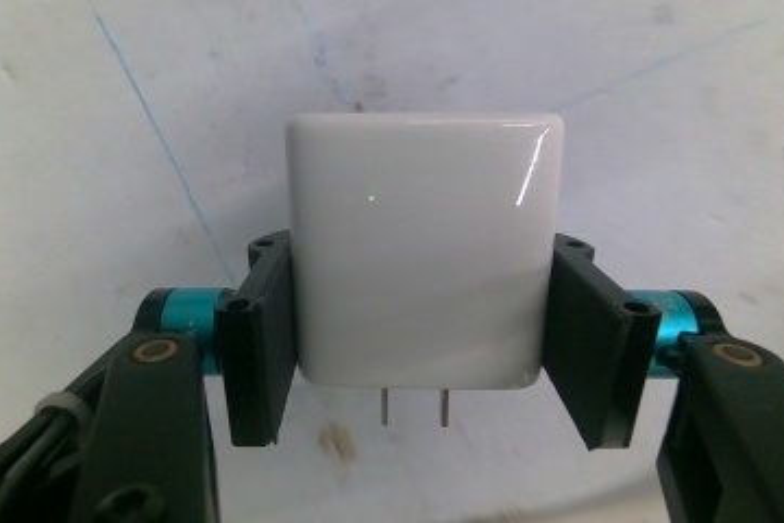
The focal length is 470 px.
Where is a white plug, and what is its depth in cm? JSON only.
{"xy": [425, 190], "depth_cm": 8.4}
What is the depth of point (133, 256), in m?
0.149
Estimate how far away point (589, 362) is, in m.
0.079
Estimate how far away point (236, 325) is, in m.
0.073
